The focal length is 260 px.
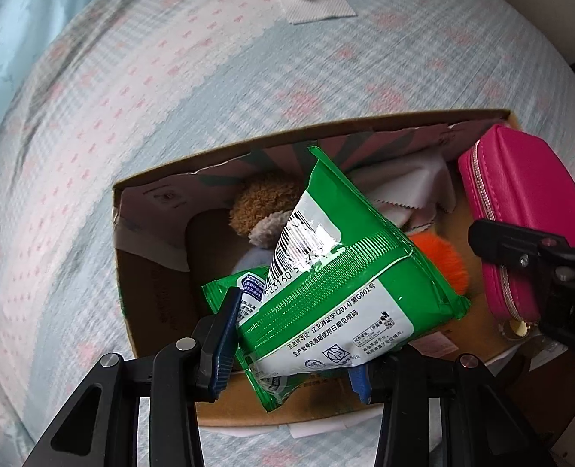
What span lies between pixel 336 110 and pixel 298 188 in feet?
0.409

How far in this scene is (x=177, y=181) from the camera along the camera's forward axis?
0.169 meters

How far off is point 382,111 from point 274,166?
0.501ft

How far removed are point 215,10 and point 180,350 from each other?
43.5cm

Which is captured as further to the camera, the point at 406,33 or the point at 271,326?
the point at 406,33

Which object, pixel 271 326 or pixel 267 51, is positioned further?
pixel 267 51

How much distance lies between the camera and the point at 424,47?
24.9 centimetres

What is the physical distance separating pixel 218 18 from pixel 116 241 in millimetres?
343

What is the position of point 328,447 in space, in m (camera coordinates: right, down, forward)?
(0.043, 0.229, 0.211)

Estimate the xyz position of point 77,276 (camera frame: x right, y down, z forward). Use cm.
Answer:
(-26.9, 5.6, 25.8)

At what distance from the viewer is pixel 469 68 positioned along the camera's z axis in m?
0.240

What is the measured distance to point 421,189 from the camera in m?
0.179

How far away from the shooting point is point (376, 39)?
0.842ft

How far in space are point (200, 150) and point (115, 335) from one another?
0.236 m

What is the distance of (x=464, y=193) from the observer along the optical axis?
0.219 metres

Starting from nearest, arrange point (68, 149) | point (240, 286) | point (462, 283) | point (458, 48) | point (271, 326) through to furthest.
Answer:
point (271, 326)
point (240, 286)
point (462, 283)
point (458, 48)
point (68, 149)

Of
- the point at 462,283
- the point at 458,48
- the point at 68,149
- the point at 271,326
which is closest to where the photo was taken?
the point at 271,326

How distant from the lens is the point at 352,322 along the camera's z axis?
2.72 inches

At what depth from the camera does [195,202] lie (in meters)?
0.213

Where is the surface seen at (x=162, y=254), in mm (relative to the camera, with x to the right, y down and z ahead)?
(-100, 17, 194)

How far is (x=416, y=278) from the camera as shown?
0.212 feet

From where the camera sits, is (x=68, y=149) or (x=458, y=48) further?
(x=68, y=149)

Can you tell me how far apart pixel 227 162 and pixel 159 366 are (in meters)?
0.128
